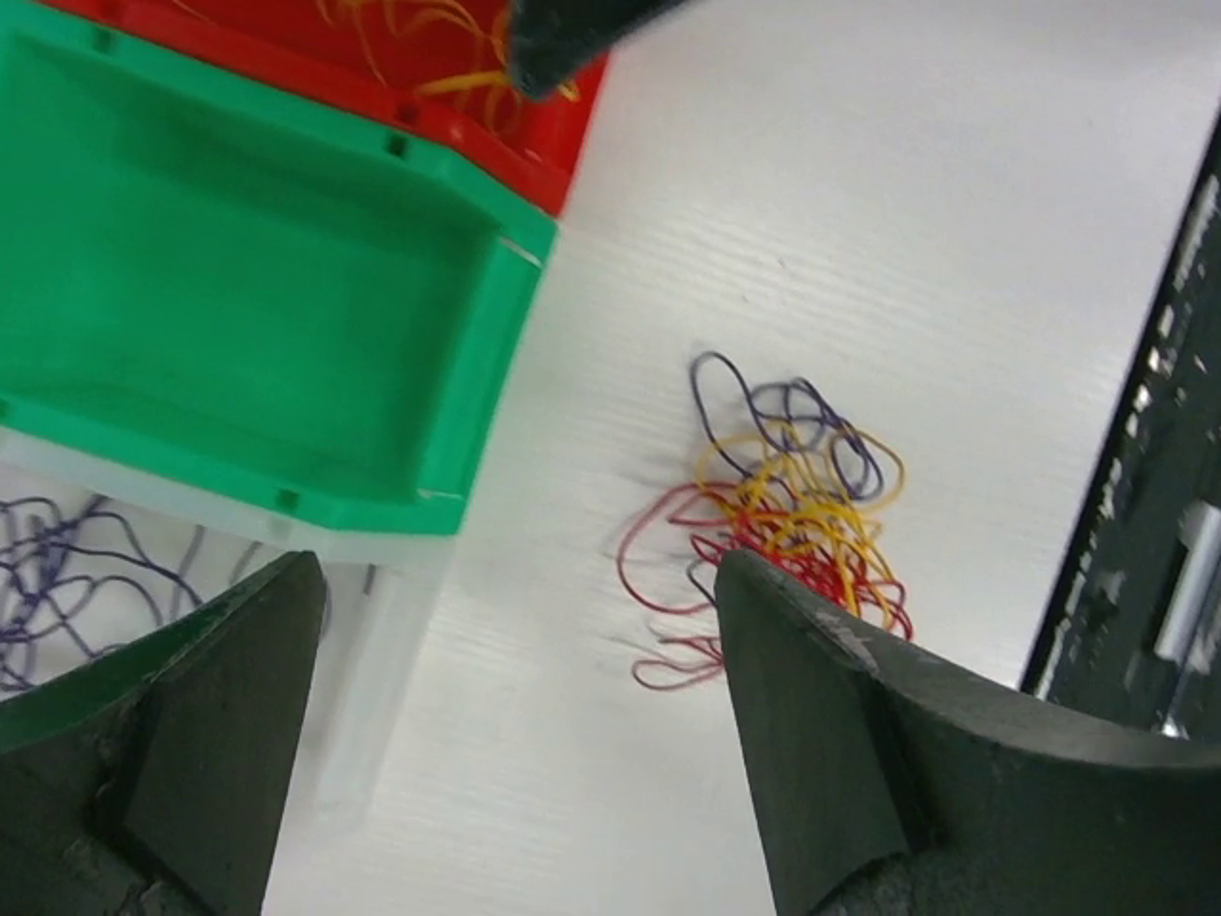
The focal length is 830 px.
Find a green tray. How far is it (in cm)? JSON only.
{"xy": [226, 277], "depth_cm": 31.9}
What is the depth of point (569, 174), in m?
0.293
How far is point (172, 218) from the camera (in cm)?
31.5
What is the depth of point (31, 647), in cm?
32.7
